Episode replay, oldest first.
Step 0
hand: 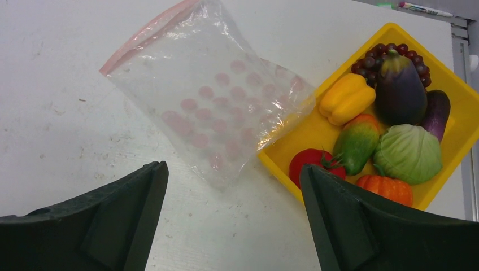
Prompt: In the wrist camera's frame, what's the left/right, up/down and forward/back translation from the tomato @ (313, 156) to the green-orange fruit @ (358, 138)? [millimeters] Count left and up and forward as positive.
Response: -78, 27, 20

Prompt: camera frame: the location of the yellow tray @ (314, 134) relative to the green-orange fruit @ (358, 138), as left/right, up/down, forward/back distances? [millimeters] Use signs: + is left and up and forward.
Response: 53, 7, 54

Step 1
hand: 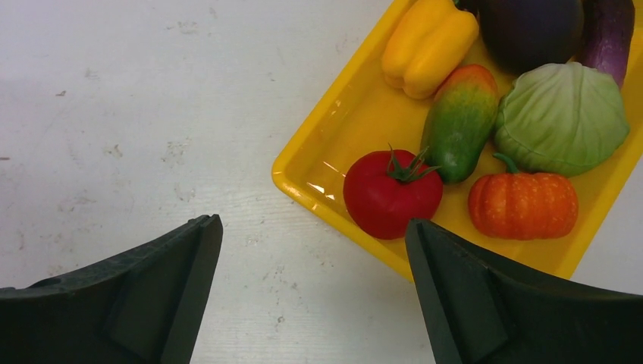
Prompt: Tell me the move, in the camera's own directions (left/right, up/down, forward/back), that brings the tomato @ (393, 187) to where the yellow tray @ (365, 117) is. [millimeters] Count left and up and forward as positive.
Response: 12, 72, 80

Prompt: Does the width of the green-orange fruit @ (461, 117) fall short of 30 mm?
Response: No

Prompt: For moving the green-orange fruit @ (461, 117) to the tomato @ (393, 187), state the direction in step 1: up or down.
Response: down

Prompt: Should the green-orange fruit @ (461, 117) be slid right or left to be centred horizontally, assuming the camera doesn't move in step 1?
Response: left

